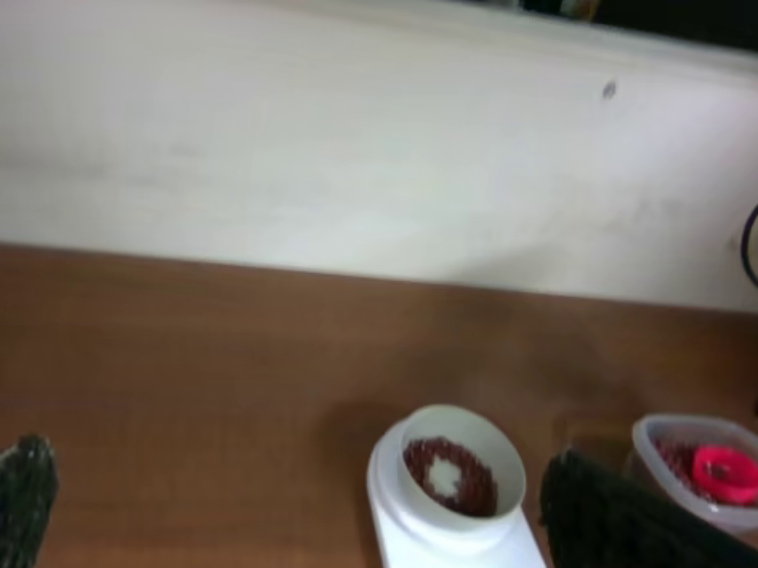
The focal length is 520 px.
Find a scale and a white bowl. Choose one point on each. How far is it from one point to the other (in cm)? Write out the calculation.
Scale: at (423, 551), depth ≈ 46.2 cm
White bowl: at (452, 422), depth ≈ 53.0 cm
Difference in the image plane ≈ 10.7 cm
Depth difference = 53.0 - 46.2 = 6.8 cm
Total distance = sqrt(difference in the image plane^2 + depth difference^2) = sqrt(10.7^2 + 6.8^2) = 12.7 cm
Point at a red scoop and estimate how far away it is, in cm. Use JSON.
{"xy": [729, 474], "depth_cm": 55.3}
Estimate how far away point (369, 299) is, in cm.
76.2
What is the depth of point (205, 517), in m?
0.474
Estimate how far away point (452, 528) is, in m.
0.446
